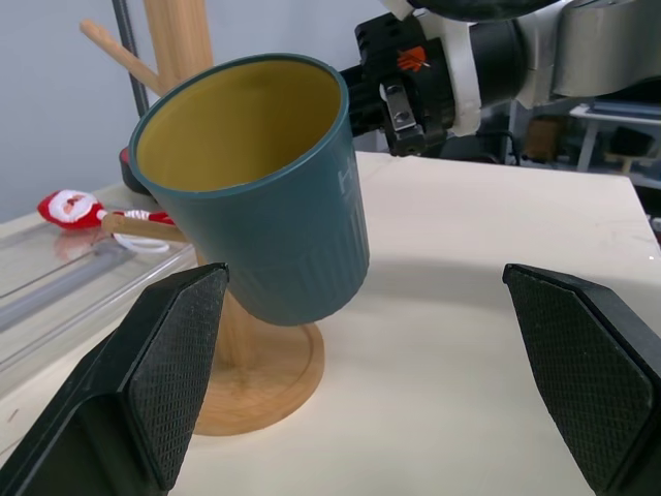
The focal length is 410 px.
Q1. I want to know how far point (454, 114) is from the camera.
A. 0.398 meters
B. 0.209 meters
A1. B.

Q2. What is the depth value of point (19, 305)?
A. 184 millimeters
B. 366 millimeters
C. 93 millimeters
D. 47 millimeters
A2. B.

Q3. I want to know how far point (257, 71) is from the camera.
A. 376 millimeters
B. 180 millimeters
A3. B.

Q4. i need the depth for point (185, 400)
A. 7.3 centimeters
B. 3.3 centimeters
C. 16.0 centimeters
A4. A.

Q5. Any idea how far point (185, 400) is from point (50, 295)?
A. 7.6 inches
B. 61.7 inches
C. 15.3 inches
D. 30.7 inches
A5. C.

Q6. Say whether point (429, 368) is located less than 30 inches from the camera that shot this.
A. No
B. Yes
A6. B.

